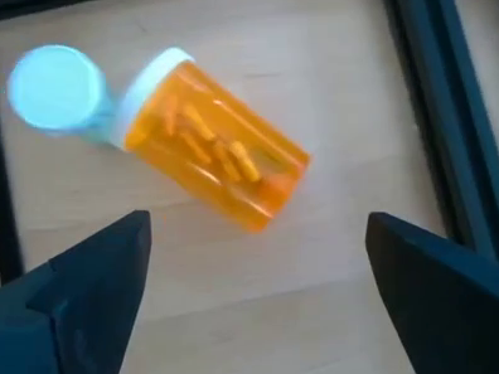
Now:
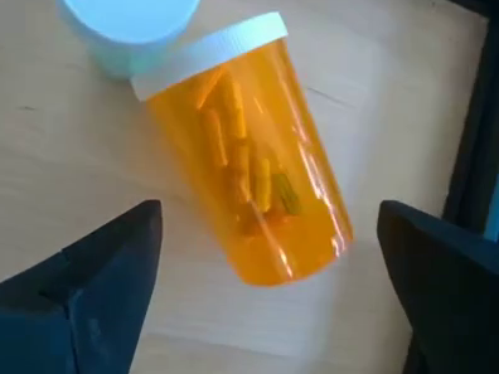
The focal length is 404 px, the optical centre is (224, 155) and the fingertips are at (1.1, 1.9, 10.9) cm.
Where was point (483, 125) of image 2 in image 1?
[404, 25]
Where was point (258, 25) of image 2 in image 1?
[161, 62]
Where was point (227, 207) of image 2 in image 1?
[215, 193]
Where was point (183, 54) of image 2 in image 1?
[122, 109]
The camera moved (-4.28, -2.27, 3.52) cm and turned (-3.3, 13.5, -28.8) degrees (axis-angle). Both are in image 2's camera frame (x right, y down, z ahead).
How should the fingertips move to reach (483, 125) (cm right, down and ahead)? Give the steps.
Same point in image 1: (404, 25)
Lens distortion: small
With the camera's turn undone = (404, 25) rotated by (3.3, -13.5, 28.8) degrees = (346, 86)
Disparity in x = 346 − 483 = -137 px
Pixels from centre = 346 − 224 = 122 px
Depth = (focal length × move right − pixels from centre × move ahead) / disparity = (404 × (-4.28) − 122 × 3.52) / (-137) = (-1729.12 − 429.44) / (-137) = -2158.56 / (-137) = 15.8 cm
Right of the camera = (x − centre x) × depth / focal length = (483 − 224) × 15.8 / 404 = 10.1 cm
Down from the camera = (y − centre y) × depth / focal length = (125 − 155) × 15.8 / 404 = -1.2 cm
Offset = (right, down, depth) − fingertips = (10.1, -1.2, 15.8) − (1.1, 1.9, 10.9) = (9.0, -3.1, 4.9) cm
Between the fingers? no
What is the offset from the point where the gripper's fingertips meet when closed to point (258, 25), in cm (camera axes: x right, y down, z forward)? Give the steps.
Same point in image 1: (161, 62)
Lens distortion: small
With the camera's turn undone = (161, 62) rotated by (3.3, -13.5, 28.8) degrees = (124, -12)
Disparity in x = 124 − 258 = -134 px
Pixels from centre = 124 − 224 = -100 px
Depth = (focal length × move right − pixels from centre × move ahead) / disparity = (404 × (-4.28) − (-100) × 3.52) / (-134) = (-1729.12 − (-352)) / (-134) = -1377.12 / (-134) = 10.3 cm
Right of the camera = (x − centre x) × depth / focal length = (258 − 224) × 10.3 / 404 = 0.9 cm
Down from the camera = (y − centre y) × depth / focal length = (25 − 155) × 10.3 / 404 = -3.3 cm
Offset = (right, down, depth) − fingertips = (0.9, -3.3, 10.3) − (1.1, 1.9, 10.9) = (-0.2, -5.2, -0.6) cm
Between the fingers? no
